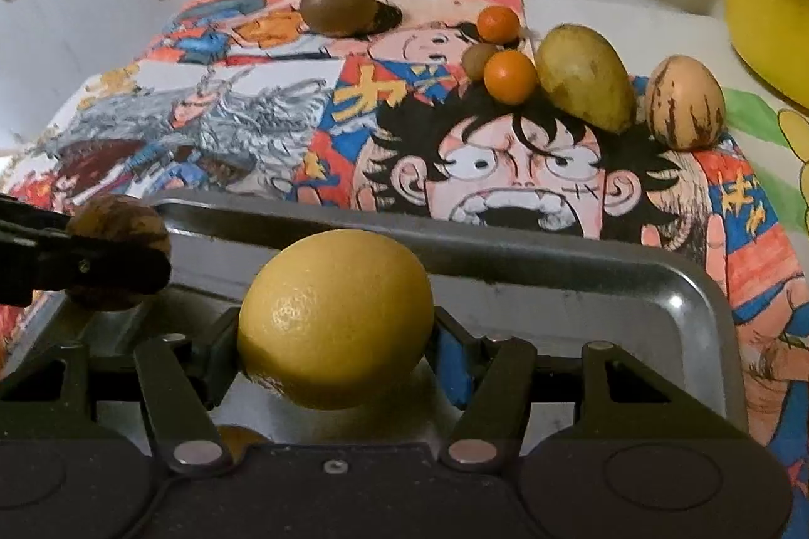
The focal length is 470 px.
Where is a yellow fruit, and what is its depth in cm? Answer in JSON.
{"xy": [336, 316], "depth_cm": 11.3}
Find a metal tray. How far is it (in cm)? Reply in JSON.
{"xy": [551, 291], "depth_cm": 18.0}
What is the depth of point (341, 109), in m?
0.296
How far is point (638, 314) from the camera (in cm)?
16.1
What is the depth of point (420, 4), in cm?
40.4
